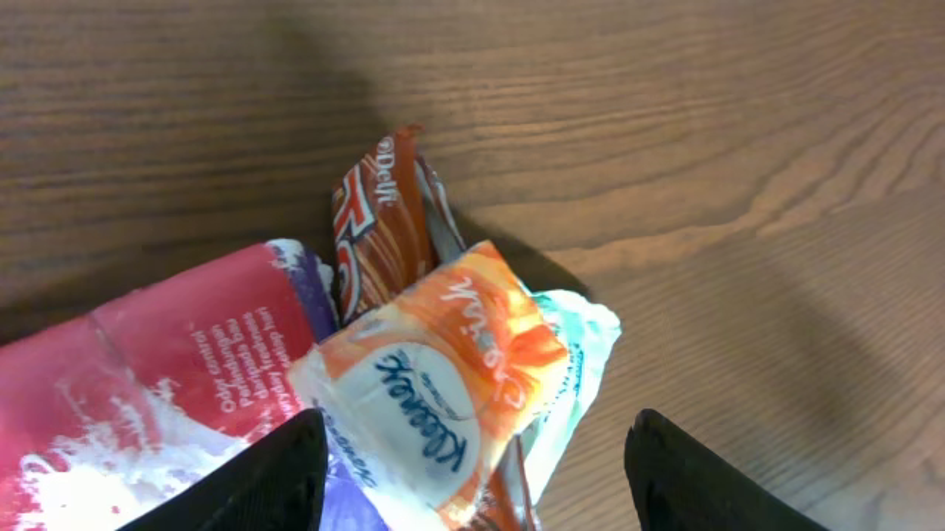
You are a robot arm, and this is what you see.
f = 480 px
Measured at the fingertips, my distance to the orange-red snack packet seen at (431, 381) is 2.0cm.
